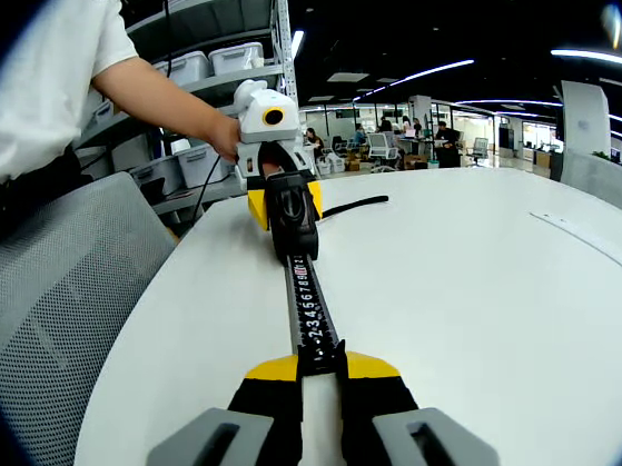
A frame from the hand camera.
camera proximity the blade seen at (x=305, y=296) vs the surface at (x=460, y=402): The surface at (x=460, y=402).
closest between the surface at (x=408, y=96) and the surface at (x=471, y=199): The surface at (x=471, y=199).
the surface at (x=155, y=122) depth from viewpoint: 287 millimeters.
